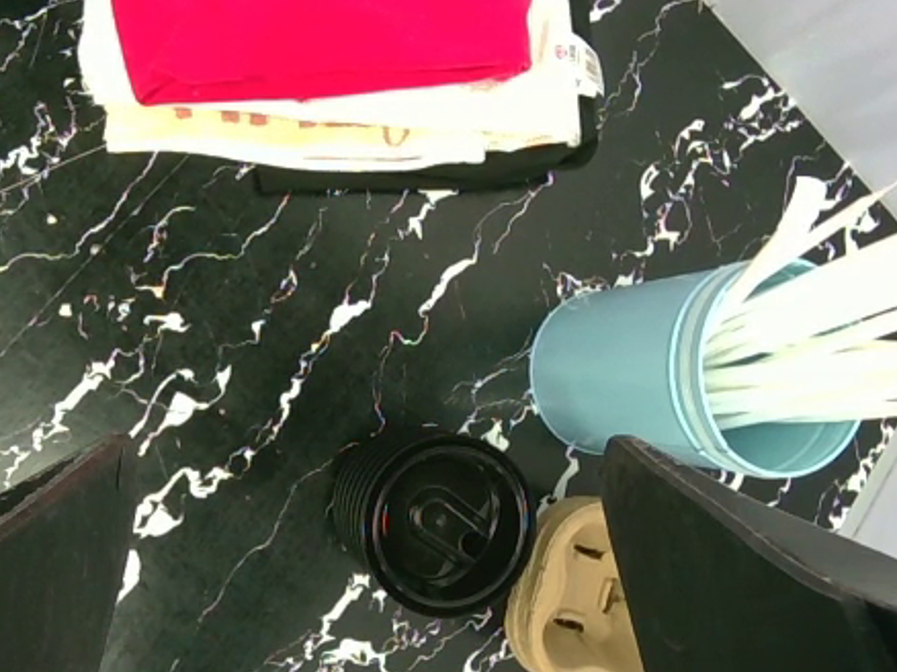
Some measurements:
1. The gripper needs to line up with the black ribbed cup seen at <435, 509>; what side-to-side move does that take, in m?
right 0.032 meters
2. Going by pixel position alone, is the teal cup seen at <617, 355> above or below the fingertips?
above
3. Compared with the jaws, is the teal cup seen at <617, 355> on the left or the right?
right
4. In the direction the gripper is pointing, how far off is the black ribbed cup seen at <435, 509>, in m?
0.120 meters
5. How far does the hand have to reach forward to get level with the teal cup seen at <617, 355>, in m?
0.191 meters
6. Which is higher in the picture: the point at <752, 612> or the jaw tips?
the jaw tips
